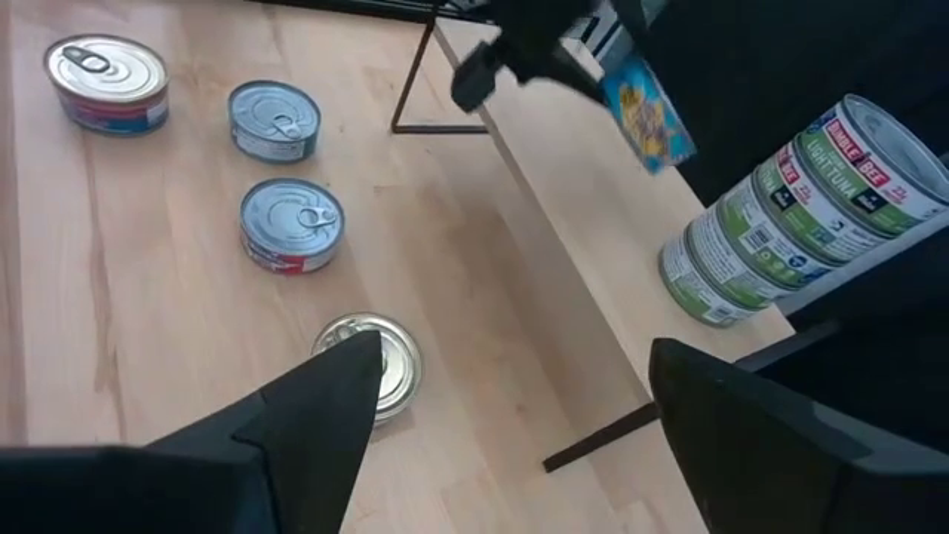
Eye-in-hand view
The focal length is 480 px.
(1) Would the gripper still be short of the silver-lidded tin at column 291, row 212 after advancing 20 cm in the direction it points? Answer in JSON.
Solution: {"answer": true}
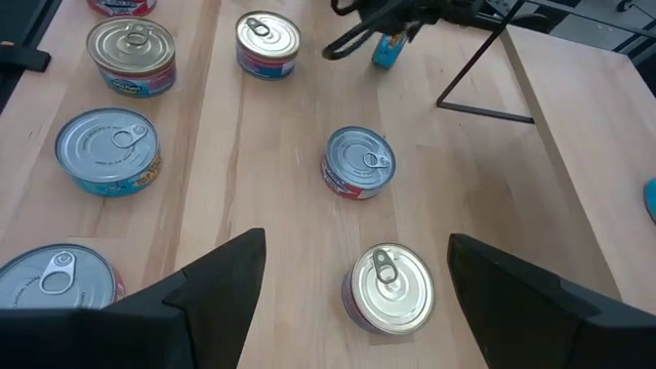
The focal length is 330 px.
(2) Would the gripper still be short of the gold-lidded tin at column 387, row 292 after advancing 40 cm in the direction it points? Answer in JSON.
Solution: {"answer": false}
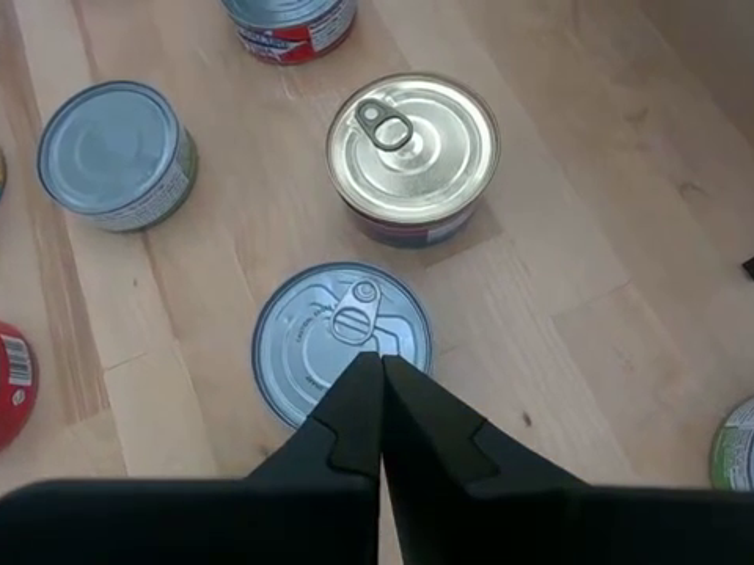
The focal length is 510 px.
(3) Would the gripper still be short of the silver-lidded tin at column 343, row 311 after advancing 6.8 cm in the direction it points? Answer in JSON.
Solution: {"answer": true}
